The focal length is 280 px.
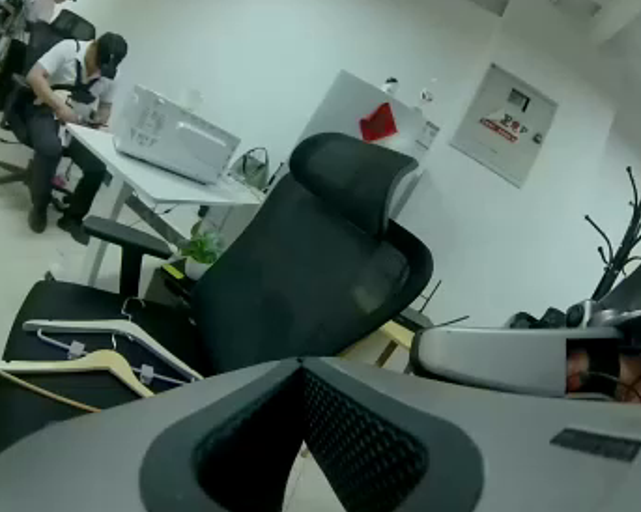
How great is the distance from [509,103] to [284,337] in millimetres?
1705

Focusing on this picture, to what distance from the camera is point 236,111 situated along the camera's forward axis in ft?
5.868

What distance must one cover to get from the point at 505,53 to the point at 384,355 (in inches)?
71.17

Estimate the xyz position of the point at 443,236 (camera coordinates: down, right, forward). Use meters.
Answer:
(-0.096, 0.685, 1.508)

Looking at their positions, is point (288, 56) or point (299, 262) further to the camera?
point (288, 56)

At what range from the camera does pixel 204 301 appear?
74.7 cm

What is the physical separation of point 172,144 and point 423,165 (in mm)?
1266

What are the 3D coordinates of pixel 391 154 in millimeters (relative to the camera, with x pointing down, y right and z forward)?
(-203, 146, 537)

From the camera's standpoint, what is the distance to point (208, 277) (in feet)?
2.536

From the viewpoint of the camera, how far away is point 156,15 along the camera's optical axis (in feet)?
5.898

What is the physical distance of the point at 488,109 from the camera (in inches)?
52.61

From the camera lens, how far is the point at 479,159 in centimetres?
139.7

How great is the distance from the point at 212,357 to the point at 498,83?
6.233 feet

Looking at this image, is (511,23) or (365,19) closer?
(511,23)

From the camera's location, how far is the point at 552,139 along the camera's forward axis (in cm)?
129.1

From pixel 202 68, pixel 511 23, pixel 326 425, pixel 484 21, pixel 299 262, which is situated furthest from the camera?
pixel 202 68

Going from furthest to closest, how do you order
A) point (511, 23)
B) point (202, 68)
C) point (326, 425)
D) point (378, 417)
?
point (202, 68) → point (511, 23) → point (326, 425) → point (378, 417)

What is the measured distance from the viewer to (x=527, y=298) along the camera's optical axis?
1.463 meters

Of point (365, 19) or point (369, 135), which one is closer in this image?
point (369, 135)

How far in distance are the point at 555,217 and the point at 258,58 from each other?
2.214 metres

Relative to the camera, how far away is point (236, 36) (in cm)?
170.3

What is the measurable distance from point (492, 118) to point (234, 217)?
1.715m

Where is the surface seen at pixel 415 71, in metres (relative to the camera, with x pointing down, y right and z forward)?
(-1.132, 0.621, 1.492)
